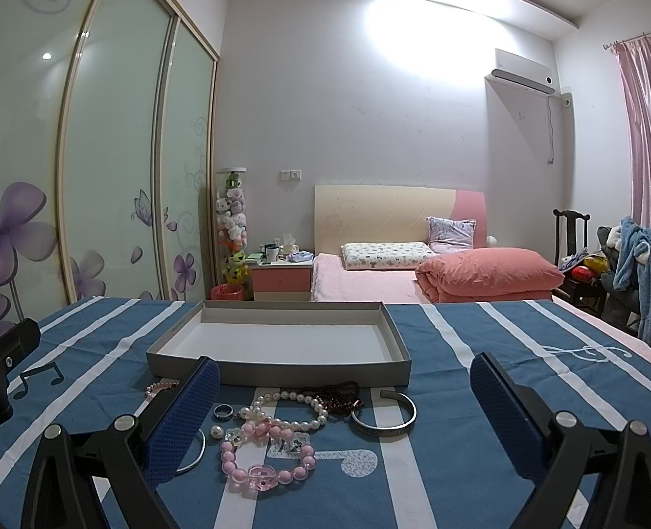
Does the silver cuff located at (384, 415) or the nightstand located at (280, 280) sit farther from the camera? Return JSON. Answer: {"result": "nightstand"}
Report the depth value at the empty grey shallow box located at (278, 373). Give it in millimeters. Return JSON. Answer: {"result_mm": 312}
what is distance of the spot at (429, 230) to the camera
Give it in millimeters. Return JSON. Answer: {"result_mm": 2315}
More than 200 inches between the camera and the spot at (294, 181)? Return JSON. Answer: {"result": false}
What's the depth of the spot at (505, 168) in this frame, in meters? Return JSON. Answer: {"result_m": 2.301}
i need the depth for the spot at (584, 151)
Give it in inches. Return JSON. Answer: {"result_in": 77.4}
